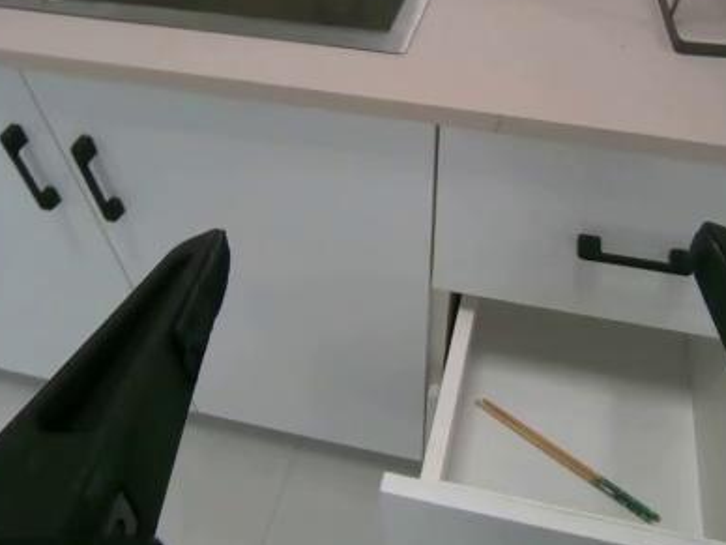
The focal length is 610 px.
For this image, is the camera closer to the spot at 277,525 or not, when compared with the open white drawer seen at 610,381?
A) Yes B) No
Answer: B) No
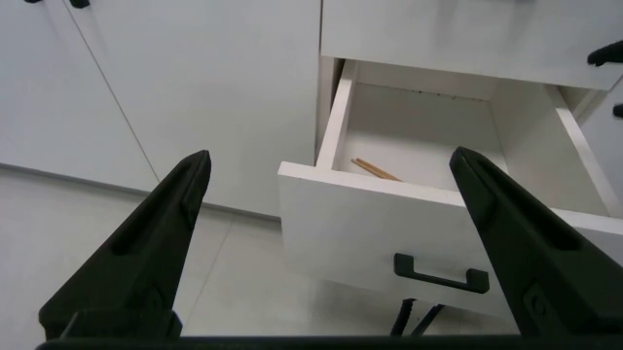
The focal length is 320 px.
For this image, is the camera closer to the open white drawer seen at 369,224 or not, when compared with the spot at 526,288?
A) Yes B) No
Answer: B) No
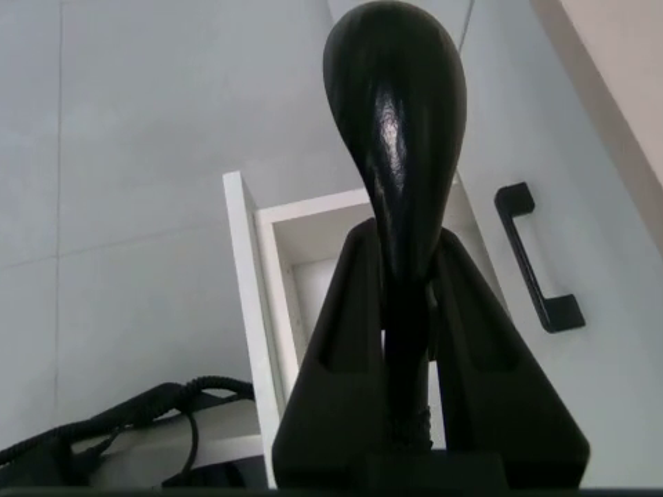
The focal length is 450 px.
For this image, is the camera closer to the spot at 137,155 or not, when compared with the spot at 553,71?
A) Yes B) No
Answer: B) No
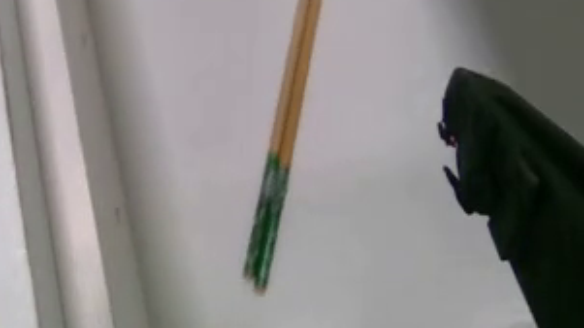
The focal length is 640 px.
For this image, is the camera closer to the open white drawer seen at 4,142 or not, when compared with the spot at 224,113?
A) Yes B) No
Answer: A) Yes
